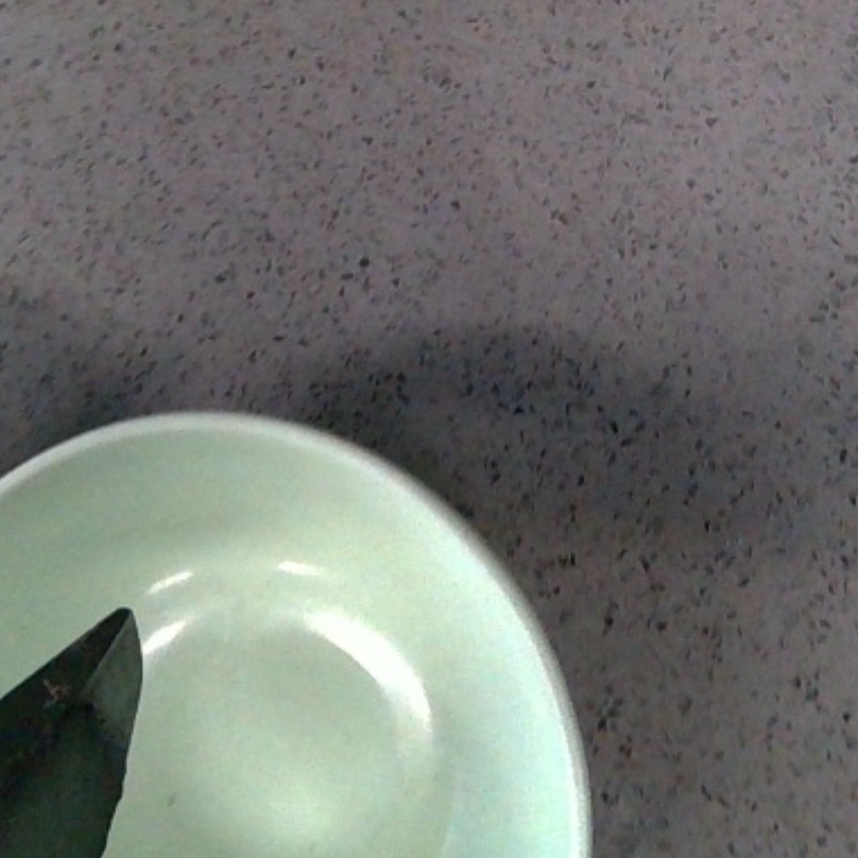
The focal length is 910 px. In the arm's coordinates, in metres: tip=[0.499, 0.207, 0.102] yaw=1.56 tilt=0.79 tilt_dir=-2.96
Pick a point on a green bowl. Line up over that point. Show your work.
Green bowl: pixel (356, 793)
Where the gripper would land: (507, 640)
Error right in the image ≈ -0.037 m
Error up in the image ≈ -0.030 m
Image right, in the arm's axes = (cos(yaw), sin(yaw)) = (cos(1.56), sin(1.56)) = (0.011, 1.000)
Image up, in the arm's axes = (-sin(yaw), cos(yaw)) = (-1.000, 0.011)
Move = error right × image right + error up × image up = -0.037 × (0.011, 1.000) + (-0.030) × (-1.000, 0.011) = (0.030, -0.037) m
Target = tip + move = (0.499, 0.207) + (0.030, -0.037) = (0.529, 0.170) m
Distance to move = √(0.030² + (-0.037)²) = 0.048 m
Lined up before moving (within 0.02 m)? 0.048 ≥ 0.02, so no
